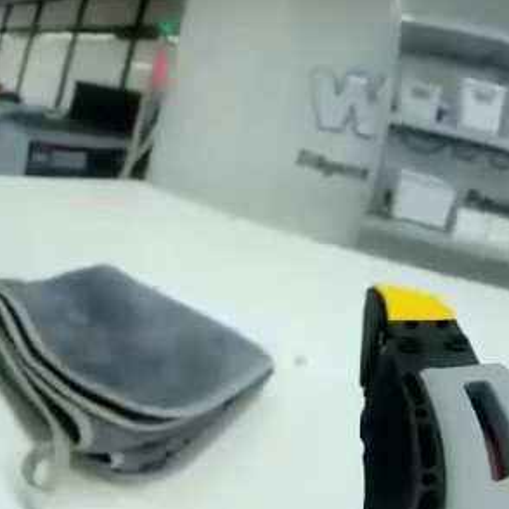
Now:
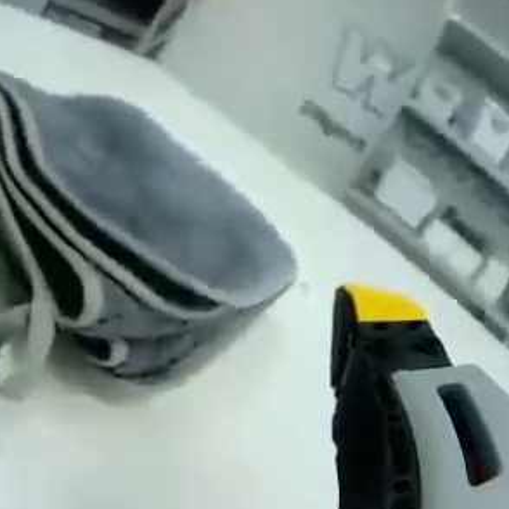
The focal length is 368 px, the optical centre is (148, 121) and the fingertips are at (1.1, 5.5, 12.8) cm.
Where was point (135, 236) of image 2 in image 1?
[113, 385]
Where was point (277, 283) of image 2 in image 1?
[243, 381]
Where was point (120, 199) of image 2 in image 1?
[102, 362]
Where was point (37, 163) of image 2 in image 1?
[37, 348]
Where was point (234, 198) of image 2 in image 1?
[204, 323]
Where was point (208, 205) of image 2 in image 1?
[180, 337]
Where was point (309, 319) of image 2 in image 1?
[303, 387]
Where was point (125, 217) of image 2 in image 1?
[105, 377]
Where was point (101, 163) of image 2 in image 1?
[87, 328]
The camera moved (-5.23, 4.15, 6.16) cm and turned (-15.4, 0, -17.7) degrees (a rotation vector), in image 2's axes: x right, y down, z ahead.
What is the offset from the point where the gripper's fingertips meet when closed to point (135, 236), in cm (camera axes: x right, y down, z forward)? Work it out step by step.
In image 1: (113, 385)
Lens distortion: too large to triangulate
Depth by eye ≈ 13.6 cm
Right of the camera ≈ -0.5 cm
Down from the camera ≈ 4.4 cm
Offset = (right, down, depth) − fingertips = (-0.5, 4.4, 13.6) − (1.1, 5.5, 12.8) = (-1.6, -1.1, 0.8) cm
Would the fingertips close on that exact spot? maybe
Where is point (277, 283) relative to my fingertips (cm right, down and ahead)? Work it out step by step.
In image 1: (243, 381)
Lens distortion: too large to triangulate
Depth by eye ≈ 16.1 cm
Right of the camera ≈ 6.4 cm
Down from the camera ≈ 8.0 cm
Offset = (right, down, depth) − fingertips = (6.4, 8.0, 16.1) − (1.1, 5.5, 12.8) = (5.3, 2.5, 3.3) cm
Would the fingertips close on that exact spot? no
